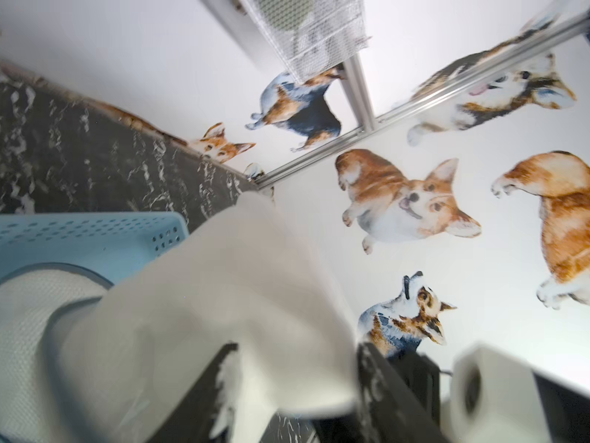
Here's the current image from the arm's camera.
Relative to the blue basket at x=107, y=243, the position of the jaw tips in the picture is lower.
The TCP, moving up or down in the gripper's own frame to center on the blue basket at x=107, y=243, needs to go 11cm down.
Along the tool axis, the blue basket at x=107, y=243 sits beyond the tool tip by 24cm.
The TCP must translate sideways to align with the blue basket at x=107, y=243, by 28cm to the left.
